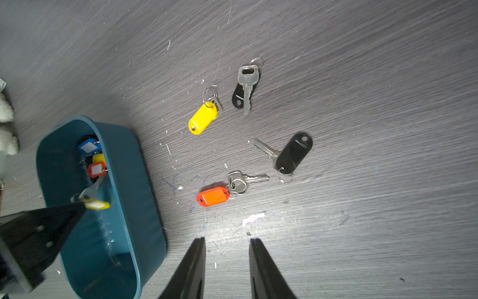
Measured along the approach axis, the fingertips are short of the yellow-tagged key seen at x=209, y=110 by 15.2cm.
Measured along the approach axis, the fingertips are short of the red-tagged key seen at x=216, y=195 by 11.4cm.
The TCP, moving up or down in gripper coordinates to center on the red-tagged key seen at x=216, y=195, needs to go 6.4cm down.
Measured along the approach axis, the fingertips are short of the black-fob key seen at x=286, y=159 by 10.6cm.
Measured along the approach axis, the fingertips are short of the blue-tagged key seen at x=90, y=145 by 19.1cm.
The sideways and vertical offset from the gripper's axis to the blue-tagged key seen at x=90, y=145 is 24.2cm left and 3.2cm down.
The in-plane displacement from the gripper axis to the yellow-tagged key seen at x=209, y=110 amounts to 3.1cm left and 3.4cm up.
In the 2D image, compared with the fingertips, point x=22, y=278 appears lower.
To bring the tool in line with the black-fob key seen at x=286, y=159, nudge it right.
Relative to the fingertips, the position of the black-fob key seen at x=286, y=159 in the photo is higher.
